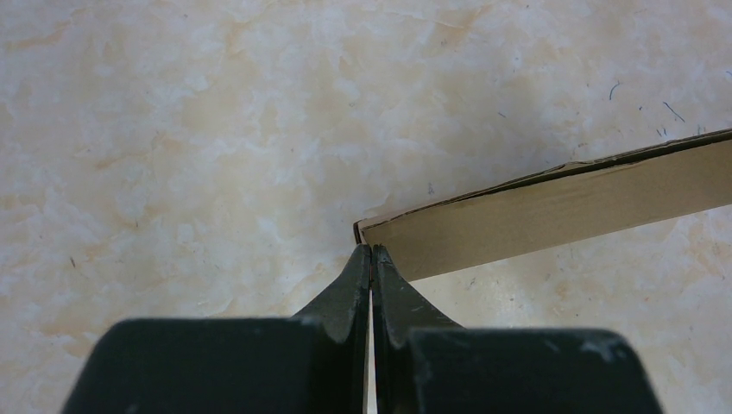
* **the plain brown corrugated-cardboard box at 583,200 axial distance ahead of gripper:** 1.1 in.
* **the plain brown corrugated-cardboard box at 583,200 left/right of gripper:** Right.
